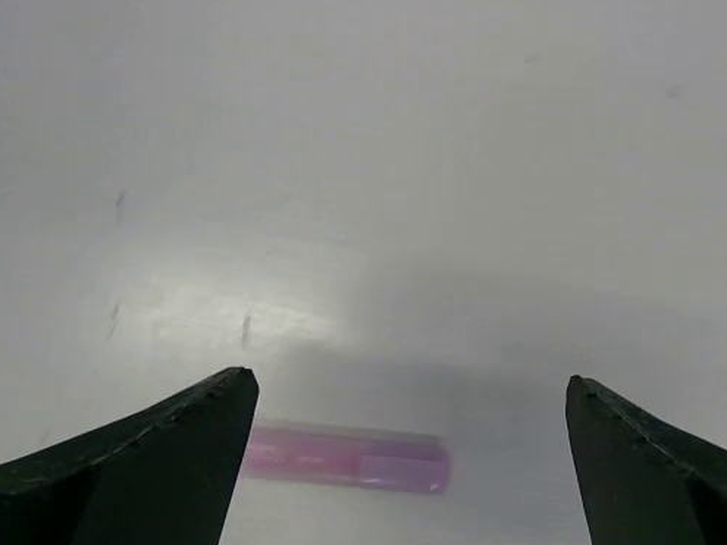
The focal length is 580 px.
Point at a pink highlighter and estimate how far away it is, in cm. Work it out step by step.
Pixel: (285, 451)
Endpoints: (344, 484), (349, 430)
Size in the image = √((349 - 344)² + (484 - 430)²) = 54 px
Real size ≈ 2.7 cm
Depth = focal length × real size / size in the image = 580 × 2.7 / 54 = 29.0 cm
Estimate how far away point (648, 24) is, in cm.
31.4
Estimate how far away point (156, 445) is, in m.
0.10
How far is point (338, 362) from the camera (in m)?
0.29
